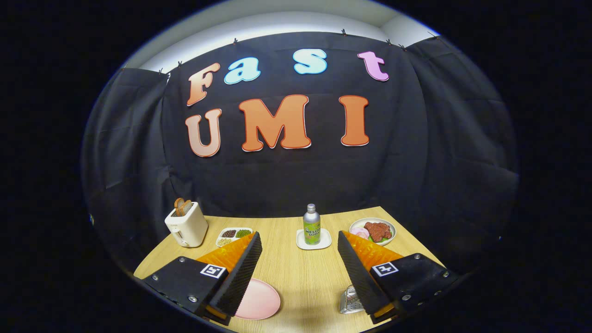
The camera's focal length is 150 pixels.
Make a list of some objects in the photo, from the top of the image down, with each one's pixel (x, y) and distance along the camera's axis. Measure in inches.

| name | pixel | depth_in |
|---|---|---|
| blue letter | [245, 69] | 25.9 |
| orange letter | [203, 77] | 25.9 |
| orange letter | [289, 116] | 28.6 |
| orange letter | [192, 122] | 29.2 |
| orange letter | [354, 135] | 29.4 |
| green bottle | [311, 224] | 18.9 |
| white toaster | [189, 230] | 17.5 |
| brown meat | [378, 231] | 19.8 |
| white divided dish | [325, 239] | 21.5 |

